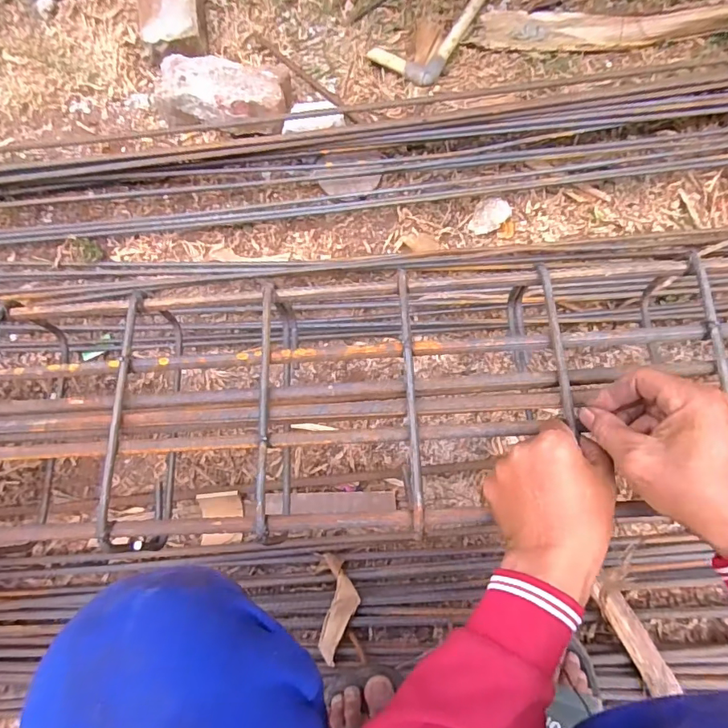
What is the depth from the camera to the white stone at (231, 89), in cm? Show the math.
Edges: (154, 85), (291, 104)
Actual span across the view ~ 23.2 cm
Span in the image = sqrt((291 - 154)**2 + (104 - 85)**2) = 138 px
Focal length ~ 470 px
Distance = focal length * actual span / span in the image = 470 * 23.2 / 138 = 79.0 cm
